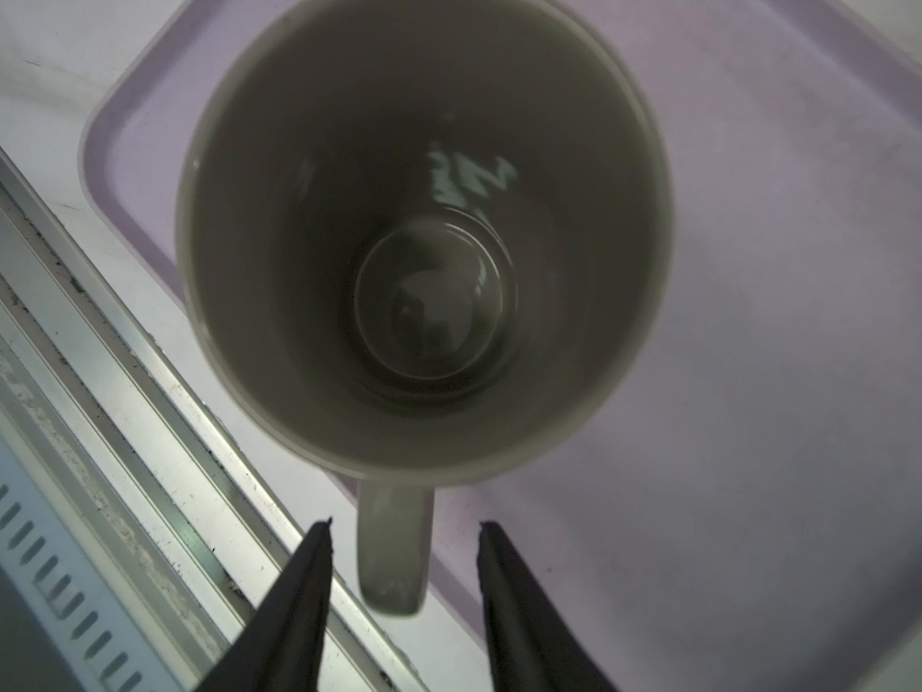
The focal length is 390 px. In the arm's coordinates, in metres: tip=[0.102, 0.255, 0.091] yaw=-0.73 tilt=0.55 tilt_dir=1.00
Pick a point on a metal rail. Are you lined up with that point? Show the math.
Metal rail: pixel (115, 382)
Where the gripper would land: (406, 552)
Gap right in the picture ~ -0.155 m
Gap up in the picture ~ 0.033 m
Picture right, in the arm's axes = (cos(yaw), sin(yaw)) = (cos(-0.73), sin(-0.73)) = (0.745, -0.667)
Picture up, in the arm's axes = (-sin(yaw), cos(yaw)) = (0.667, 0.745)
Move = gap right * picture right + gap up * picture up = -0.155 * (0.745, -0.667) + 0.033 * (0.667, 0.745) = (-0.093, 0.128) m
New position = tip + move = (0.102, 0.255) + (-0.093, 0.128) = (0.009, 0.383) m
Length of the move = sqrt((-0.093)**2 + 0.128**2) = 0.158 m
Lined up (within 0.02 m)? 0.158 >= 0.02, so no
